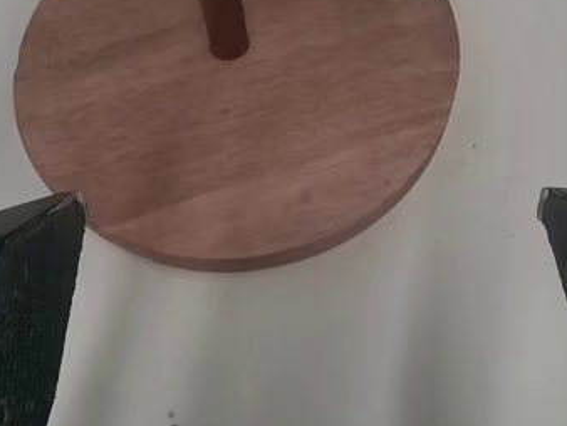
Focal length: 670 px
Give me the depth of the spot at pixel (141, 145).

about 0.197m

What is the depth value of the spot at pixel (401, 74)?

about 0.196m

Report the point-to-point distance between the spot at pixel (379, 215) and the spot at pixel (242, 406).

about 0.063m

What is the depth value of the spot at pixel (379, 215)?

about 0.188m

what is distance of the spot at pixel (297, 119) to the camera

about 0.194m

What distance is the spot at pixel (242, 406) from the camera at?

about 0.177m

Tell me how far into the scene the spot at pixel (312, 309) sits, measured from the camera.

about 0.185m

